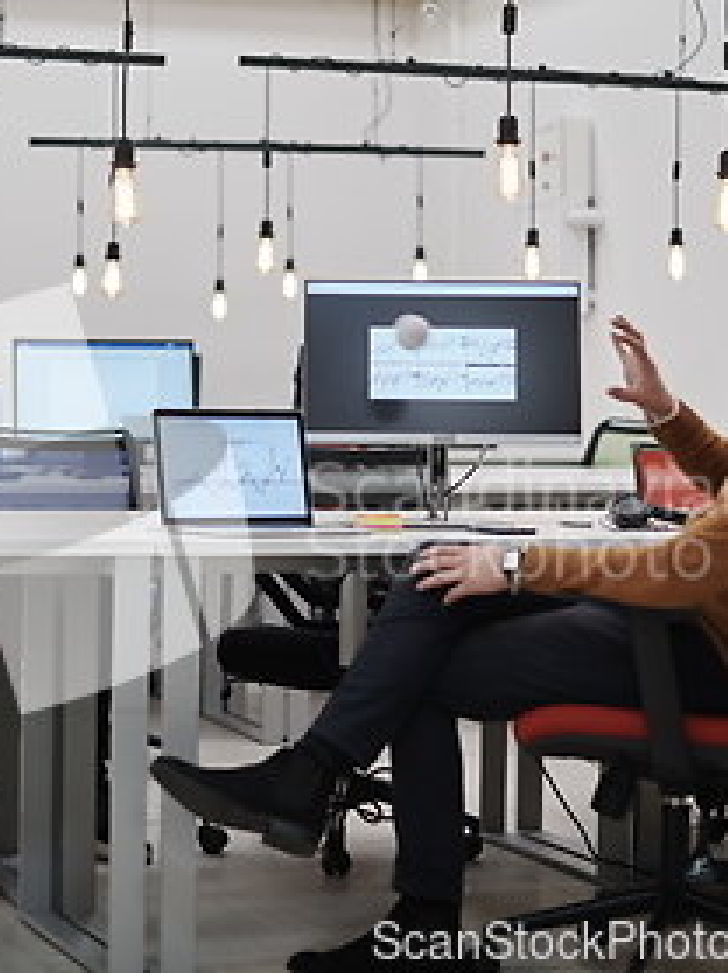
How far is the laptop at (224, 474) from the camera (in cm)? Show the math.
Edge pixels: (155, 466), (308, 466)
True size ≈ 30.2 cm
Size in the image = 308 − 155 = 153 px
Focal length ≈ 1870 px
Distance from the camera = focal length × true size ÷ size in the image = 1870 × 30.2 ÷ 153 = 369.1 cm
